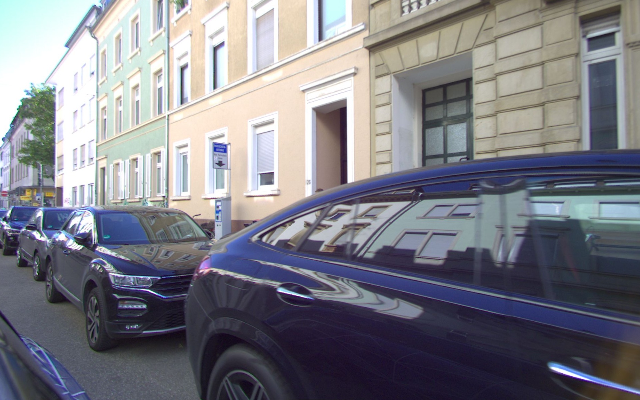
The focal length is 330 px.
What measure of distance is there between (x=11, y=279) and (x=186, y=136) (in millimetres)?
6688

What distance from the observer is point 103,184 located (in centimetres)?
1968

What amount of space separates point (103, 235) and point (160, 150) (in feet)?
35.2

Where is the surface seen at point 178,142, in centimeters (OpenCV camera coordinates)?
(-522, -208, 1271)

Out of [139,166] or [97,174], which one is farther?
[97,174]

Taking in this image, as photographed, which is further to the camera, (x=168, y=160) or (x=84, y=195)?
(x=84, y=195)

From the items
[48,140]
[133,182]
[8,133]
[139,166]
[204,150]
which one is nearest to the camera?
[204,150]

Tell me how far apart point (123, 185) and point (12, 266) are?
8425 millimetres

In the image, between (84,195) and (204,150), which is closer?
(204,150)

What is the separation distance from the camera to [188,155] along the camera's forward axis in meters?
12.1

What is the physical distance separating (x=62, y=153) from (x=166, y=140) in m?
18.8

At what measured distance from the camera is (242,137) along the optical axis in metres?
9.88

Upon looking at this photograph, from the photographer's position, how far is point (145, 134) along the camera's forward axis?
48.7 feet

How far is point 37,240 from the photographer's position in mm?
6892

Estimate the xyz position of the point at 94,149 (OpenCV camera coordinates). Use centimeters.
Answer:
(-1338, -292, 2020)

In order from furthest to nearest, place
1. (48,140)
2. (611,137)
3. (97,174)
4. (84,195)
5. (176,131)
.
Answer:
(48,140) → (84,195) → (97,174) → (176,131) → (611,137)

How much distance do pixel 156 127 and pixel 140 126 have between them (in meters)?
1.42

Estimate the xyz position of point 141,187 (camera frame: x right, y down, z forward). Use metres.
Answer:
(-7.84, -0.51, 14.99)

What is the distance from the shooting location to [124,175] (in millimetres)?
16623

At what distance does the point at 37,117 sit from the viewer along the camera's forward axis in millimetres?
29708

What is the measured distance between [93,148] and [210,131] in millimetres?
13553

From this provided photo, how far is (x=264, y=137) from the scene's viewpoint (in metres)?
9.52

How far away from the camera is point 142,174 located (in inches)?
593
